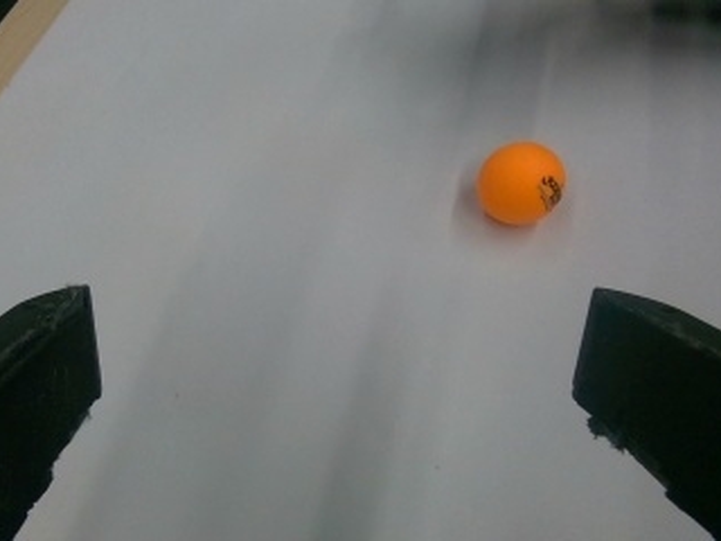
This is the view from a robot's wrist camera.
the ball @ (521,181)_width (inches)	1.6
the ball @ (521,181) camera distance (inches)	8.9
